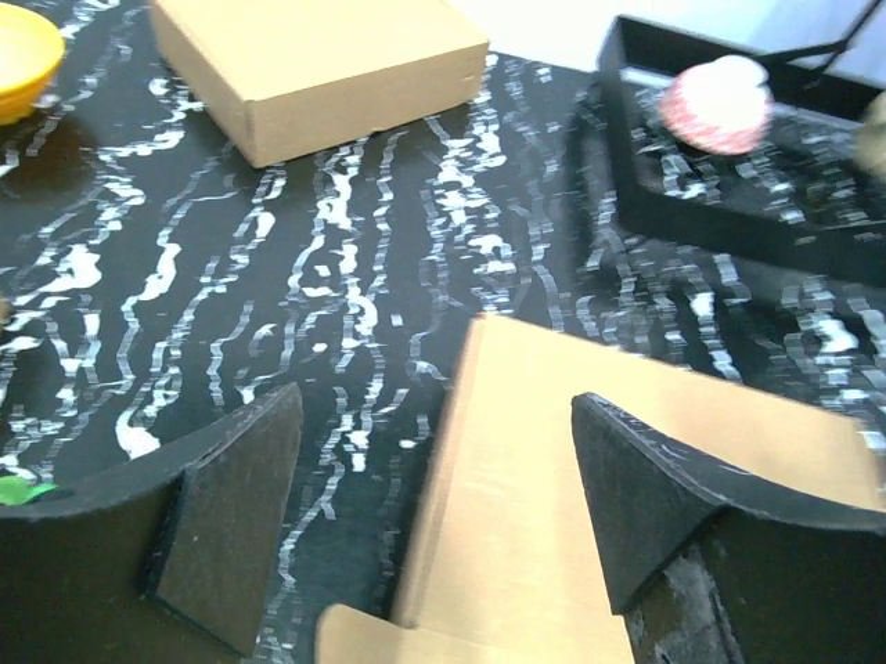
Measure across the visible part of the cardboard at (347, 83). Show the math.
Real span ≈ 27.6 cm
Edge pixels: (188, 83), (481, 83)
Span in pixels = 481 - 188 = 293 px
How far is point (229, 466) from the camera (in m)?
0.097
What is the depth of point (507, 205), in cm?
48.5
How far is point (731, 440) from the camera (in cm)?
31.3
